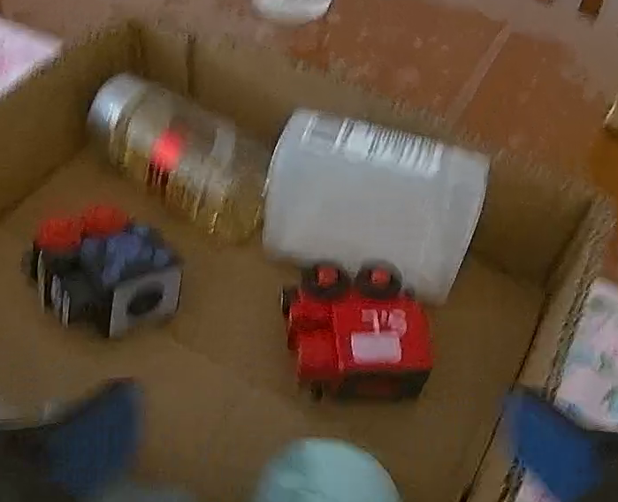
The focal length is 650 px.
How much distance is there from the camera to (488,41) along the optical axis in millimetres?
469

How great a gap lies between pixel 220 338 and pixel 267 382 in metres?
0.03

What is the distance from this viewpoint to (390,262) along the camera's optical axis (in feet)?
0.86

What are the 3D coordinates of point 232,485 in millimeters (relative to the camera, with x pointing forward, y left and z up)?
(224, 28, -84)

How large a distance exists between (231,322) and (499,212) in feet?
0.42

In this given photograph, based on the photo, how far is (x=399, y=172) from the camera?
0.817 ft

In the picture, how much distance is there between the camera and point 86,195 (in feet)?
1.02

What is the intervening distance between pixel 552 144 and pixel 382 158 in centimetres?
19.3

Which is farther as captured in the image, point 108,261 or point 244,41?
point 244,41

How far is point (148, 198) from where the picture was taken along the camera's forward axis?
312mm

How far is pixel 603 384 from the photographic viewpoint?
27.8 centimetres

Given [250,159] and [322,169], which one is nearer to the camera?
[322,169]

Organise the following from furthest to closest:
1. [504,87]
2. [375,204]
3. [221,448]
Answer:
[504,87], [375,204], [221,448]

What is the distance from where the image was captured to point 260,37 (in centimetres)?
44.2

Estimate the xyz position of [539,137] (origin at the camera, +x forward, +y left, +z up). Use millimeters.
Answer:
(396, -146, 72)

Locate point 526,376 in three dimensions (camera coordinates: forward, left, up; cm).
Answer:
(24.1, -8.3, -4.9)

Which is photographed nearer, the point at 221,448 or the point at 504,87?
the point at 221,448

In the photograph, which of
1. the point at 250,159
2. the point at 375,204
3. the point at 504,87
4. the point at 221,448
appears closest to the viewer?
the point at 221,448

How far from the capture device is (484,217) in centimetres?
29.3

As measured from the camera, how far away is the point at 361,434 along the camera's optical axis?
24.2 cm

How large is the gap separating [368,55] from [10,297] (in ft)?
0.94

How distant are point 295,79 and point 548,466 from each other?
22.4cm

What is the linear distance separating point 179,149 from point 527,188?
15.1 centimetres
